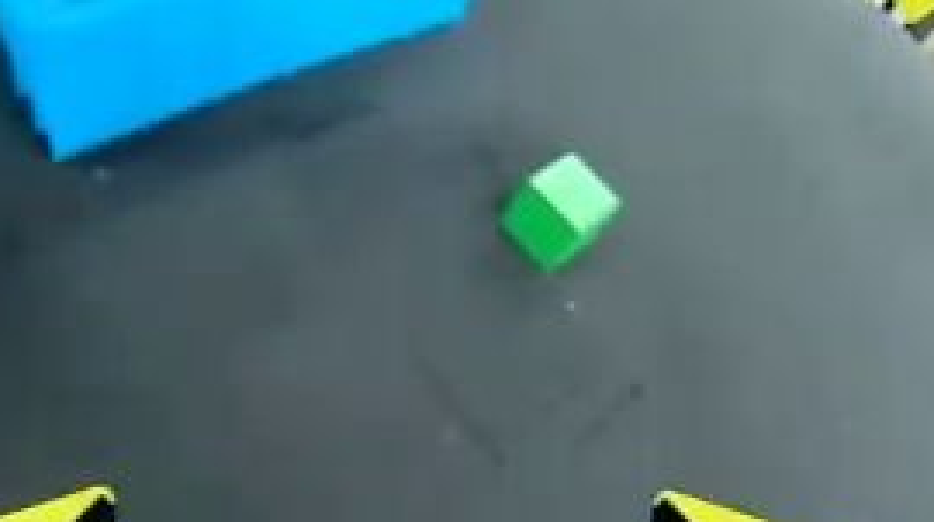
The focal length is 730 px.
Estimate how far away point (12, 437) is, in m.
0.199
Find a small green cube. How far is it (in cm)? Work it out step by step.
Location: (555, 216)
Opposite edges: (522, 248), (598, 173)
Size in the image = √((598 − 522)² + (248 − 173)²) = 107 px
Actual size ≈ 4.3 cm
Distance from the camera = focal length × actual size ÷ size in the image = 730 × 4.3 ÷ 107 = 29.3 cm
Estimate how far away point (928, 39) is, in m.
1.913
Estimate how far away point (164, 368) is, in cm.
22.6
